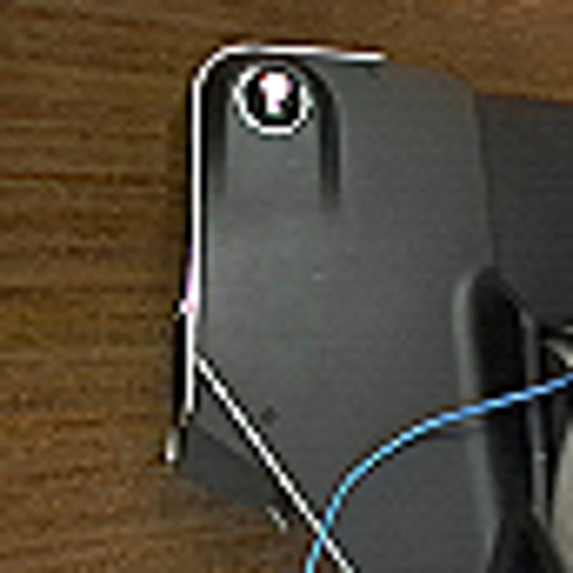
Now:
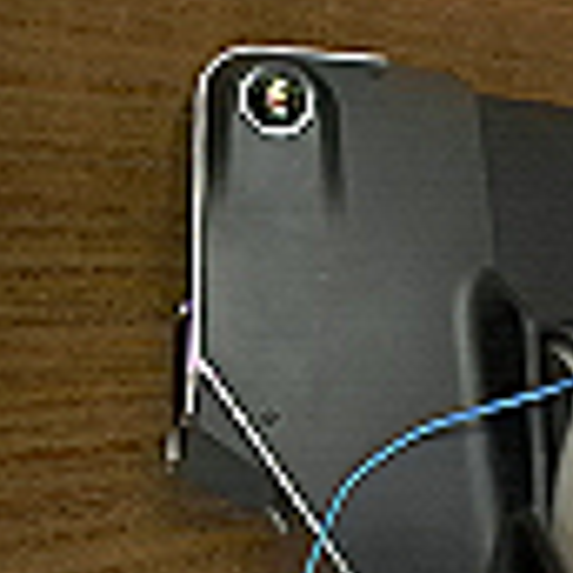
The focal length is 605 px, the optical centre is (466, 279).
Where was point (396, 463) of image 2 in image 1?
[394, 462]
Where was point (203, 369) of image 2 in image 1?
[202, 369]
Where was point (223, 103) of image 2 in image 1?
[218, 103]
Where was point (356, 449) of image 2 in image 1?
[354, 448]
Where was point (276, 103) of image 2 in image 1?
[273, 102]
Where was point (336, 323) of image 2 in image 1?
[334, 322]
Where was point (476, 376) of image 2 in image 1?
[475, 375]
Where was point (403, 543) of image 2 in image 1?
[402, 542]
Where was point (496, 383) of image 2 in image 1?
[494, 382]
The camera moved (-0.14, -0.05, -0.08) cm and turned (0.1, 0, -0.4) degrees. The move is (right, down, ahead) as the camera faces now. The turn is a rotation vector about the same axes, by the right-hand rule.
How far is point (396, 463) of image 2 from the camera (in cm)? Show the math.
Same point in image 1: (394, 462)
Lens distortion: small
With the camera's turn undone = (394, 462) rotated by (-0.1, 0, 0.4) degrees = (393, 463)
Shift in x = 393 - 396 = -3 px, too small to triangulate
Estimated depth ~ 41.3 cm
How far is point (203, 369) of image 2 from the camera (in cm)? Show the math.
Same point in image 1: (202, 369)
Lens distortion: small
With the camera's turn undone = (202, 369) rotated by (-0.1, 0, 0.4) degrees = (201, 368)
Shift in x = 201 - 203 = -2 px, too small to triangulate
Estimated depth ~ 39.4 cm
